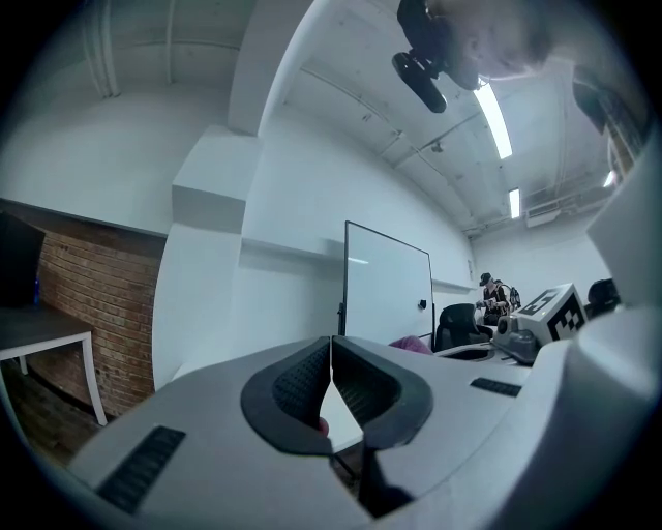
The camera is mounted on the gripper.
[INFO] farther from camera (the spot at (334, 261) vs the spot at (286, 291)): The spot at (334, 261).
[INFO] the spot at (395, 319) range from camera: 44.6 inches.
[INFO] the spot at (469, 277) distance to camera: 122.0 inches.
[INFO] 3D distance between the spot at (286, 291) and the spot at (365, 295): 21.6 inches.
